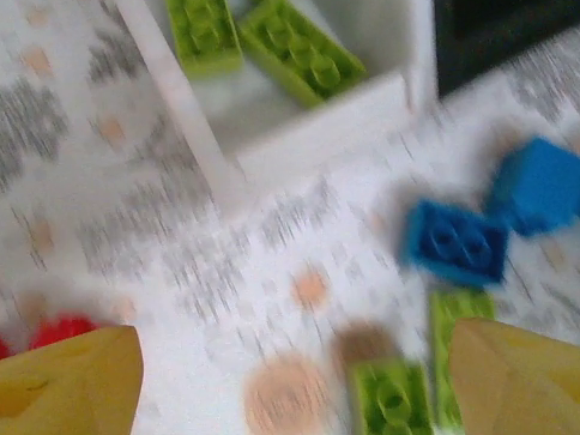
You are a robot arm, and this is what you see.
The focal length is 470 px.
Operator: In this wrist camera shot, should the blue brick at <453, 243> be moved to the right or to the left to line up with the gripper?
Robot: Left
Operator: Need to move the gripper toward the green brick at <393, 414> — which way sideways should it go?
Robot: Right
Operator: Which direction in the image, down or up, should the blue brick at <453, 243> be moved toward the green brick at <393, 414>?
Robot: Down
